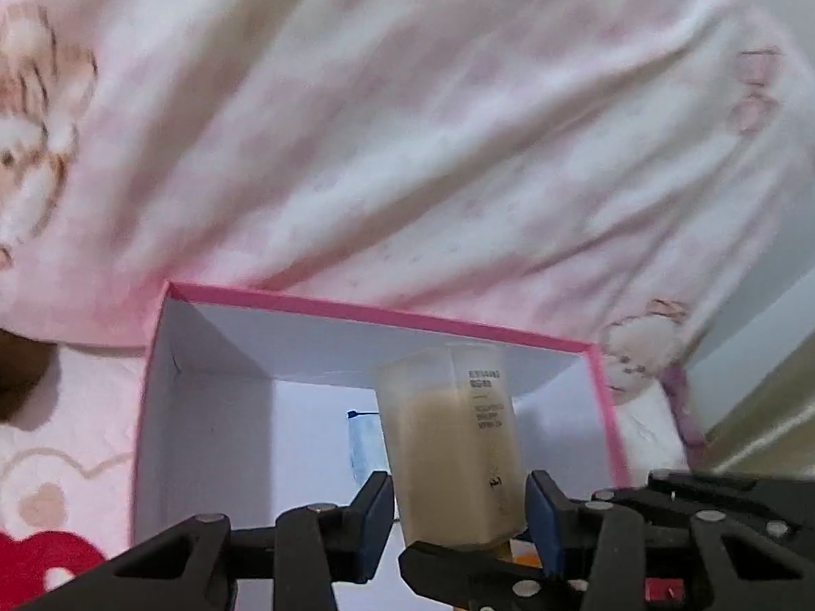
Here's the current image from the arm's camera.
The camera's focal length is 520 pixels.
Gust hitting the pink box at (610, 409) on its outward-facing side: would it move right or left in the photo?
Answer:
left
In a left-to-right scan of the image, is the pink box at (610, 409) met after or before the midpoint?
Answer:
after
